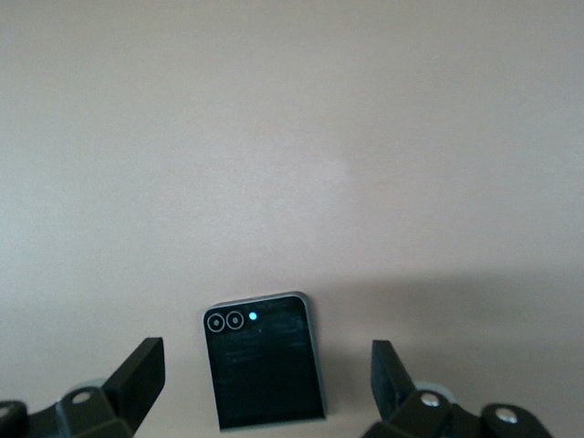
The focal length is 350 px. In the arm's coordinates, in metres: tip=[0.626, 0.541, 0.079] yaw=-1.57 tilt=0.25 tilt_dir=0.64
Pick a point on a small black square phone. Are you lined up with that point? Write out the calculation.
Small black square phone: at (265, 360)
Spot straight below the gripper: (293, 319)
Error right in the image: about -0.018 m
Error up in the image: about -0.027 m
Image right, in the arm's axes = (cos(yaw), sin(yaw)) = (cos(-1.57), sin(-1.57)) = (0.001, -1.000)
Image up, in the arm's axes = (-sin(yaw), cos(yaw)) = (1.000, 0.001)
Move = error right * image right + error up * image up = -0.018 * (0.001, -1.000) + (-0.027) * (1.000, 0.001) = (-0.027, 0.018) m
Target = tip + move = (0.626, 0.541) + (-0.027, 0.018) = (0.599, 0.559) m
Distance to move = sqrt((-0.027)^2 + 0.018^2) = 0.032 m
Lined up (within 0.02 m)? 0.032 >= 0.02, so no
